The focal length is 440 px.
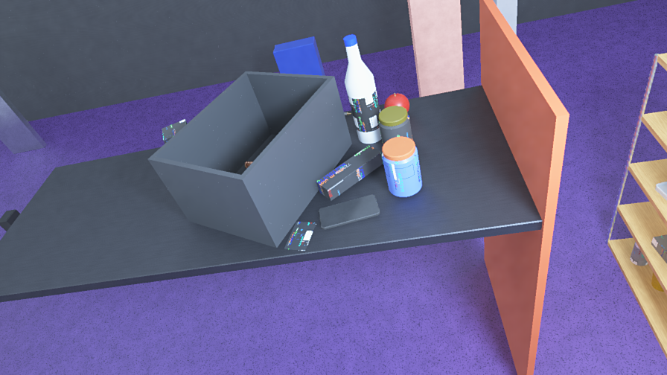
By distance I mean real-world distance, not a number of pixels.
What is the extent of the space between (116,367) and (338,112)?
160.0 cm

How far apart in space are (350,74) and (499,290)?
3.357 feet

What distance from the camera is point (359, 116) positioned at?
47.15 inches

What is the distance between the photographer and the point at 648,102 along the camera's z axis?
2.391m

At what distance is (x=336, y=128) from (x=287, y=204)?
26.4 cm

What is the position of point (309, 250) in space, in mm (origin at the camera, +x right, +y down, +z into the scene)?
(-56, 144, 1015)

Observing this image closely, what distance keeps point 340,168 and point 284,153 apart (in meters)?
0.189

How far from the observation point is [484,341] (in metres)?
1.656

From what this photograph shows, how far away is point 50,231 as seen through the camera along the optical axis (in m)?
1.309

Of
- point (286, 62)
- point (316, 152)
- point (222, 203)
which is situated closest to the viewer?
point (222, 203)

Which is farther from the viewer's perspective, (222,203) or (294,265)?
(294,265)

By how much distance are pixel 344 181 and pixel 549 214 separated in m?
0.470

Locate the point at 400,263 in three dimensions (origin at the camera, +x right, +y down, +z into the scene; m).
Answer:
(0.303, 0.343, 2.008)

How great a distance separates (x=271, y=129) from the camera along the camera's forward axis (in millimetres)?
1388

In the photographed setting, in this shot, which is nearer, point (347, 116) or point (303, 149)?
point (303, 149)

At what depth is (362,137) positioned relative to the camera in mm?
1247

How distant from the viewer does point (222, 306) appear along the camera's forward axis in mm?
2066

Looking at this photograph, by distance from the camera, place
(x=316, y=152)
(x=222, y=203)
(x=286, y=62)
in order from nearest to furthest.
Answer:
(x=222, y=203), (x=316, y=152), (x=286, y=62)

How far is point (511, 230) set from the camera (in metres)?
0.943

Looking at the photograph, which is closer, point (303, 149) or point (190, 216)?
point (303, 149)

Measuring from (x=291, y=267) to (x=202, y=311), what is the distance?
1.502 feet

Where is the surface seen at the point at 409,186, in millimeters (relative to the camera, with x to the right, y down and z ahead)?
(177, -3, 1036)

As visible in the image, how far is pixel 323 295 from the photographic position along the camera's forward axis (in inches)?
77.83
